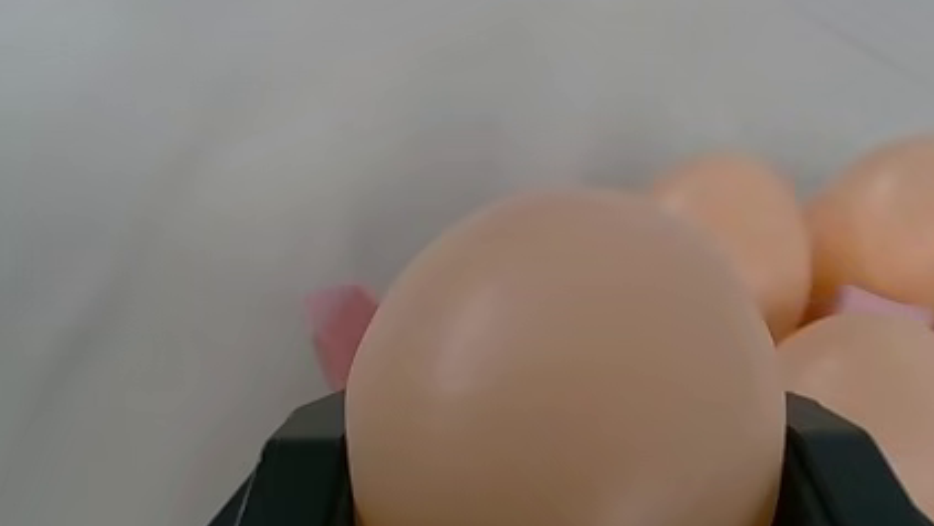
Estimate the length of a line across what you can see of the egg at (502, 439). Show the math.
Physical size ≈ 3.8 cm
Opposite edges: (347, 439), (782, 439)
Size in the image = 782 − 347 = 435 px
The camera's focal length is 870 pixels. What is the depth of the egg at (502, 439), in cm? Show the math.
Depth = focal length × physical size ÷ size in the image = 870 × 3.8 ÷ 435 = 7.6 cm
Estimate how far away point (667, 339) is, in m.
0.073
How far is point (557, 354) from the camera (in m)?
0.072
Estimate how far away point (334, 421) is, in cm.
8.1
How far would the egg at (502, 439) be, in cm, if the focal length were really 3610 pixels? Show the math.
Depth = focal length × physical size ÷ size in the image = 3610 × 3.8 ÷ 435 = 31.5 cm
